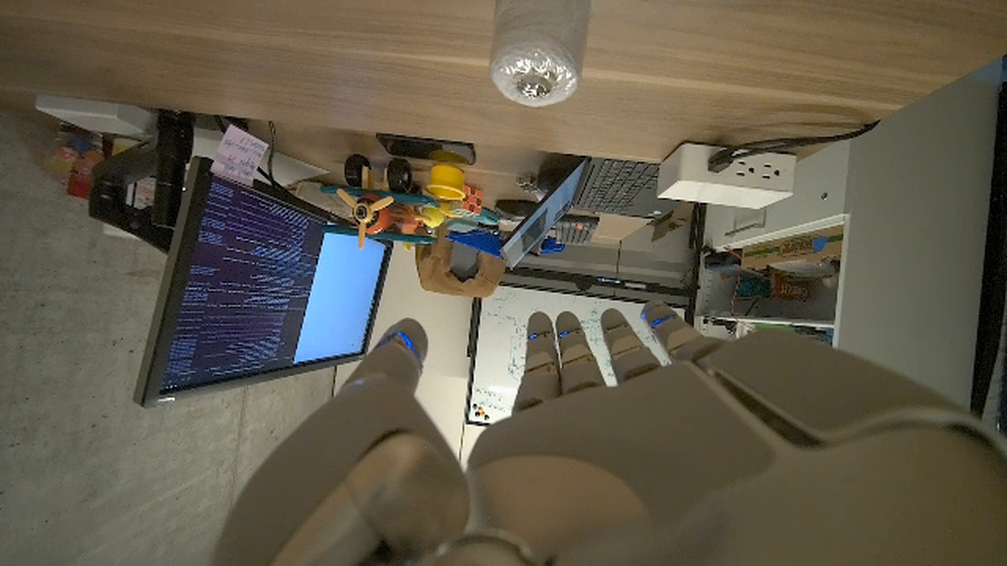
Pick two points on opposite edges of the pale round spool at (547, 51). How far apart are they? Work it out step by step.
Actual size ≈ 4.4 cm
Endpoints: (493, 47), (582, 55)
Apparent size = sqrt((582 - 493)^2 + (55 - 47)^2) = 89 px
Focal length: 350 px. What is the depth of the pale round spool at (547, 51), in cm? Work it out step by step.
Distance from the camera = focal length * actual size / apparent size = 350 * 4.4 / 89 = 17.3 cm
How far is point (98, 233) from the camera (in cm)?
91.4
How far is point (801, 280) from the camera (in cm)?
169.4
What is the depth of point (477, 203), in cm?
84.2
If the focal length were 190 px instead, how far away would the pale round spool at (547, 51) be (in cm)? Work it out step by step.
Distance from the camera = focal length * actual size / apparent size = 190 * 4.4 / 89 = 9.4 cm
